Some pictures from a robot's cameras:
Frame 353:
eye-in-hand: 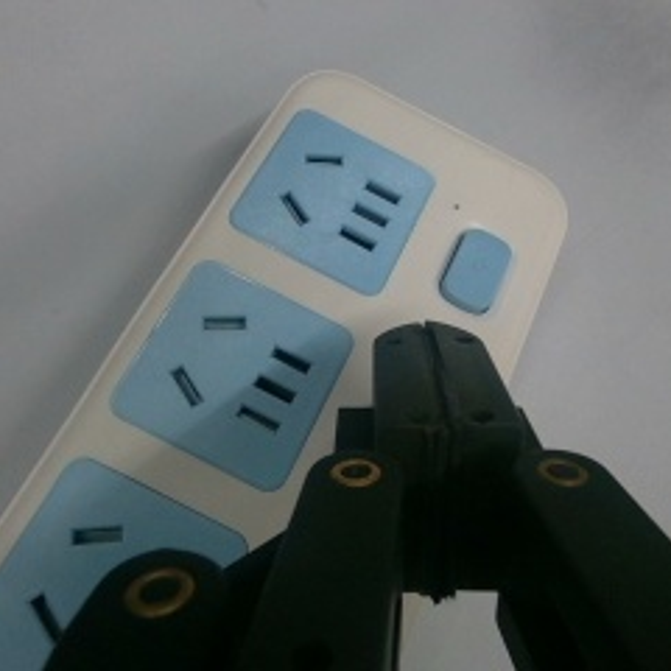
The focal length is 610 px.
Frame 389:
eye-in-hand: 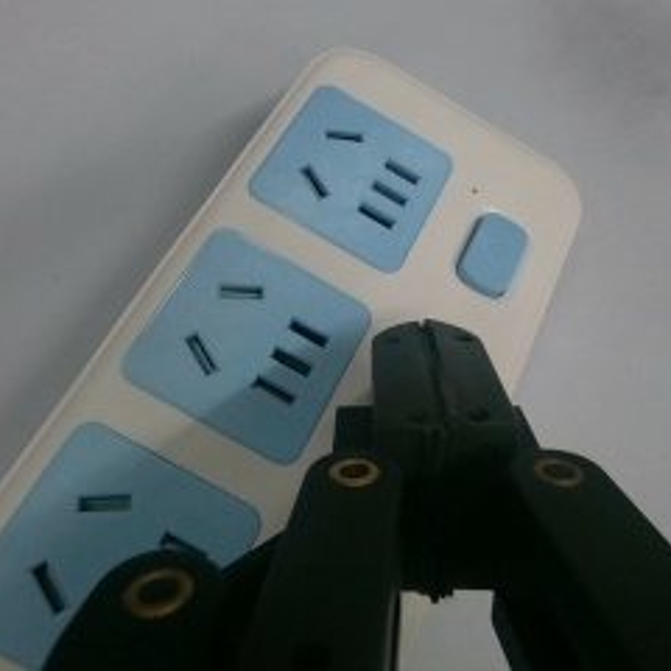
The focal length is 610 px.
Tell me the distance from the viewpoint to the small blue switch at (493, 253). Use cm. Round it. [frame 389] approx. 13 centimetres
